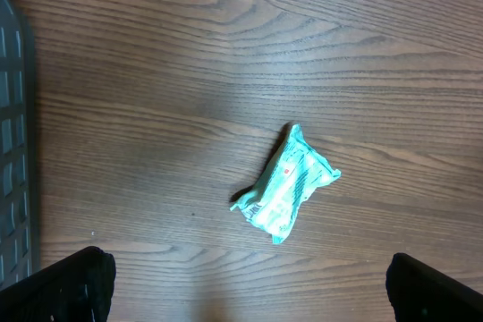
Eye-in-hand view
The dark grid basket at (1, 258) sits on which side of the fingers, left or right? Return JSON. Answer: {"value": "left"}
If the end effector travels 25 centimeters straight along where it's pointed, does it stop short of the dark grid basket at (1, 258)? Return JSON. Answer: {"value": false}
if the hand moves 10 centimeters straight ahead, does it still fall short of the teal packet at (299, 171)
Return JSON. Answer: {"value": true}
